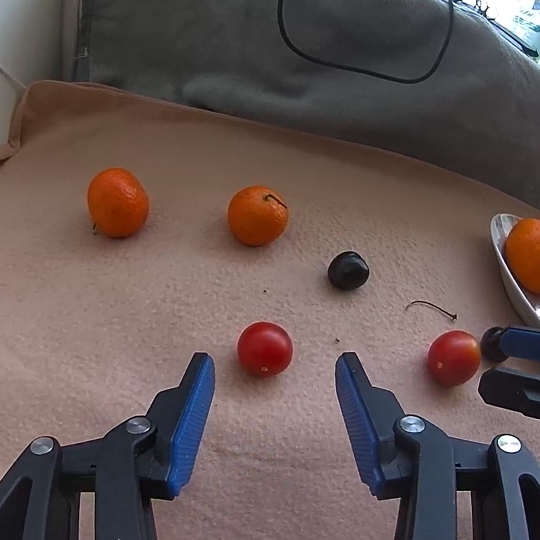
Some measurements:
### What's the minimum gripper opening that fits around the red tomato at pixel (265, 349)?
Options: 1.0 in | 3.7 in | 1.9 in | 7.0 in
1.0 in

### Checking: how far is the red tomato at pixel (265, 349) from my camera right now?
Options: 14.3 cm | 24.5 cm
14.3 cm

